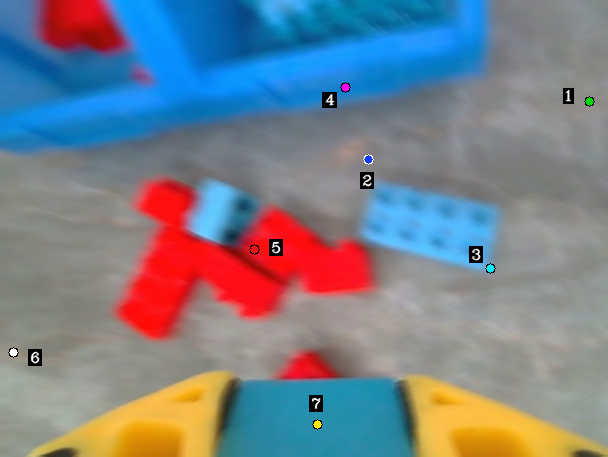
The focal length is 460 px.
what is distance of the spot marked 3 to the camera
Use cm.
23.5

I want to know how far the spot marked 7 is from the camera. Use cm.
7.0

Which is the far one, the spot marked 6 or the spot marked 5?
spot marked 6

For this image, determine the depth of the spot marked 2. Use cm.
26.6

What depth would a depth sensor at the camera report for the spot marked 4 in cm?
24.2

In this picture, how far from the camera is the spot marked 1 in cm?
23.3

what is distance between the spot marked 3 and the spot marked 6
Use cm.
31.8

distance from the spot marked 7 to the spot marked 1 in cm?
23.9

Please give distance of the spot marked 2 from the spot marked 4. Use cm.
4.5

